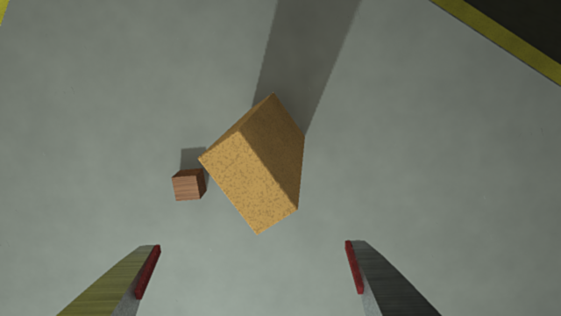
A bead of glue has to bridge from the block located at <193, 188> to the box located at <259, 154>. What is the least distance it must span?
96 mm

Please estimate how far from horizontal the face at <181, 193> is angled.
0 deg

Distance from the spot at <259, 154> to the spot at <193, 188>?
236 mm

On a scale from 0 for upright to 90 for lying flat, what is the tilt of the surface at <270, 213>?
90 deg

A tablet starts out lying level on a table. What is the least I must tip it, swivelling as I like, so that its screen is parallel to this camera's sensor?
16 deg

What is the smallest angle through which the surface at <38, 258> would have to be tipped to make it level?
0 deg

